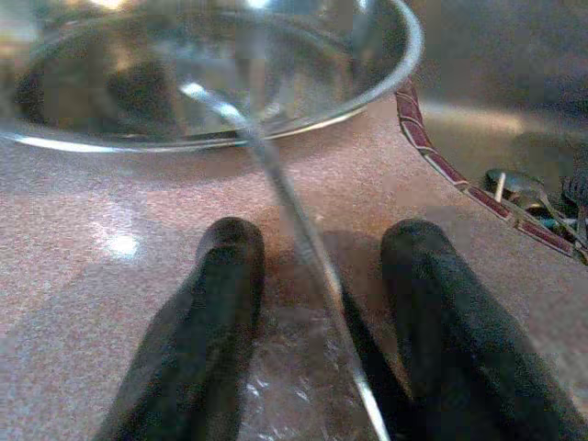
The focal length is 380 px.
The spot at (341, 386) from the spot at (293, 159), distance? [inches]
3.2

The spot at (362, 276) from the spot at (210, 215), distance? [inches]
2.0

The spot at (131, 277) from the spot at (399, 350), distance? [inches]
2.9

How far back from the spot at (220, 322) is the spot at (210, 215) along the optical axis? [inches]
2.0

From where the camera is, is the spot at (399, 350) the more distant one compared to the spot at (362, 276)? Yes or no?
No.

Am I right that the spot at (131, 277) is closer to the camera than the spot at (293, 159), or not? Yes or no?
Yes.

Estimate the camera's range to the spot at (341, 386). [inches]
3.3

